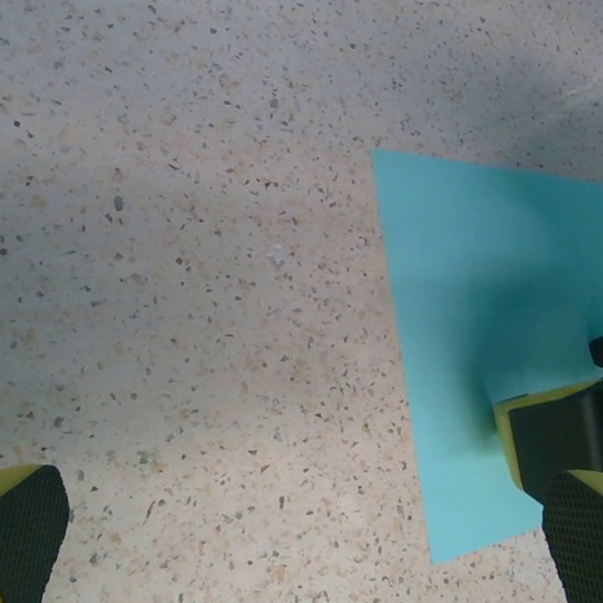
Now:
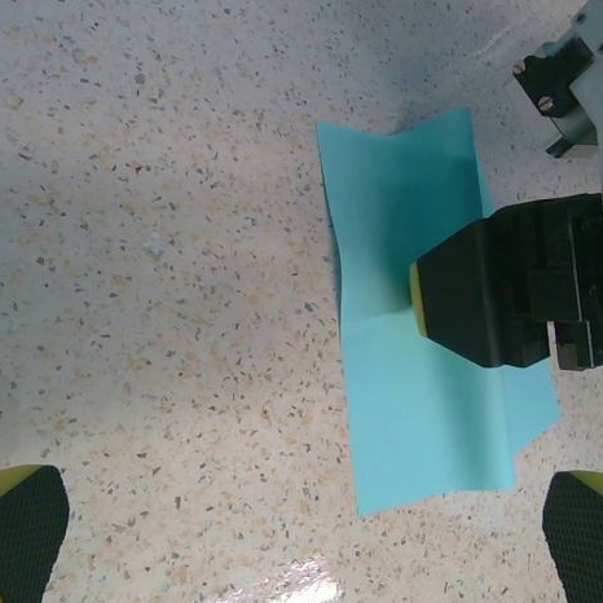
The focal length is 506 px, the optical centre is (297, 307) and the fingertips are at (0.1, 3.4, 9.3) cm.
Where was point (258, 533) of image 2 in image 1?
[352, 544]
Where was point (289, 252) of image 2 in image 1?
[398, 273]
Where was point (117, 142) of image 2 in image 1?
[250, 159]
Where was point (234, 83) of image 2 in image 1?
[356, 111]
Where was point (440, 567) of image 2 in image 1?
out of view
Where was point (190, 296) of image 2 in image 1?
[305, 306]
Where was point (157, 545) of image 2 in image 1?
[260, 541]
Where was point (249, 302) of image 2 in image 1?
[357, 317]
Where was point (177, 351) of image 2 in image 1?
[291, 357]
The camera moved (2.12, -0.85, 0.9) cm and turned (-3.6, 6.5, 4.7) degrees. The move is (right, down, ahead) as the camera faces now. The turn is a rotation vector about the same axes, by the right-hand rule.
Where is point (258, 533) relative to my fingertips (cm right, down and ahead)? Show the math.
Same point in image 1: (352, 544)
Lens distortion: small
Without the rotation = (352, 544) rotated by (3.6, -6.5, -4.7) degrees = (311, 502)
Parallax in x = 311 - 258 = 53 px
Pixels from centre = 311 - 297 = 14 px
Depth = (focal length * move right - pixels from centre * move ahead) / parallax = (506 * 2.12 - 14 * 0.9) / 53 = (1072.72 - 12.6) / 53 = 1060.12 / 53 = 20.0 cm
Right of the camera = (x - centre x) * depth / focal length = (258 - 297) * 20.0 / 506 = -1.5 cm
Down from the camera = (y - centre y) * depth / focal length = (533 - 307) * 20.0 / 506 = 8.9 cm
Offset = (right, down, depth) - fingertips = (-1.5, 8.9, 20.0) - (0.1, 3.4, 9.3) = (-1.6, 5.5, 10.7) cm
Between the fingers? no
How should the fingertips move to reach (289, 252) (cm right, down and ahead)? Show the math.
Same point in image 1: (398, 273)
Lens distortion: small
Without the rotation = (398, 273) rotated by (3.6, -6.5, -4.7) degrees = (336, 236)
Parallax in x = 336 - 289 = 47 px
Pixels from centre = 336 - 297 = 39 px
Depth = (focal length * move right - pixels from centre * move ahead) / parallax = (506 * 2.12 - 39 * 0.9) / 47 = (1072.72 - 35.1) / 47 = 1037.62 / 47 = 22.1 cm
Right of the camera = (x - centre x) * depth / focal length = (289 - 297) * 22.1 / 506 = -0.3 cm
Down from the camera = (y - centre y) * depth / focal length = (252 - 307) * 22.1 / 506 = -2.4 cm
Offset = (right, down, depth) - fingertips = (-0.3, -2.4, 22.1) - (0.1, 3.4, 9.3) = (-0.4, -5.8, 12.8) cm
Between the fingers? no
